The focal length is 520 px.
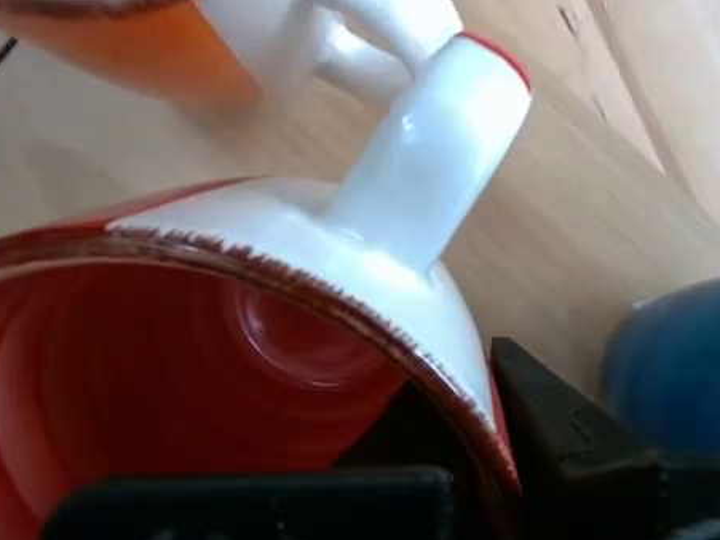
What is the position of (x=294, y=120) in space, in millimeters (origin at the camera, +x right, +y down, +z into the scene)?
(-22, -51, 182)

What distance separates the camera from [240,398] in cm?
13.5

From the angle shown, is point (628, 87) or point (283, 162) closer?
point (283, 162)

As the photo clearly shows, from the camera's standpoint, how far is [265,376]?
138 mm

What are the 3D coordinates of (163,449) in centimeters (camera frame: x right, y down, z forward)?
(-4.5, 4.2, 12.5)

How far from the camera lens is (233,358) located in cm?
13.7

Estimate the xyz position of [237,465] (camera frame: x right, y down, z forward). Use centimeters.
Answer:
(-2.9, 4.7, 12.7)

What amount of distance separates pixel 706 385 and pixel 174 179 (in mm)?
170

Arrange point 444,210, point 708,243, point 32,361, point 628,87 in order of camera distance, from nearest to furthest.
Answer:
point 444,210, point 32,361, point 708,243, point 628,87

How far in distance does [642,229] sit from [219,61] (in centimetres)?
15.3

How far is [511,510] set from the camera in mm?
67

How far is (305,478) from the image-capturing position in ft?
0.118

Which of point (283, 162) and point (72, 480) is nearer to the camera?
point (72, 480)

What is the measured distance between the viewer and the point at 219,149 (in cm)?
18.3

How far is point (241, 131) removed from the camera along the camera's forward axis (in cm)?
18.3

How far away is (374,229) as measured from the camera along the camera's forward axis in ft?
0.263

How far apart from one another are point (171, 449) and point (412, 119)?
0.094m

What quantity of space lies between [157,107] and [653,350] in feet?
0.578

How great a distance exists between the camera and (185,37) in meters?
0.093

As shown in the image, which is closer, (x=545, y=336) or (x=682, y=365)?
(x=682, y=365)

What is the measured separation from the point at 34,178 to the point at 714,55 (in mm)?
280

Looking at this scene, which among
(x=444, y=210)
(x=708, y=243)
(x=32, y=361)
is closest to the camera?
(x=444, y=210)

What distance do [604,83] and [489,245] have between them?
0.103 metres
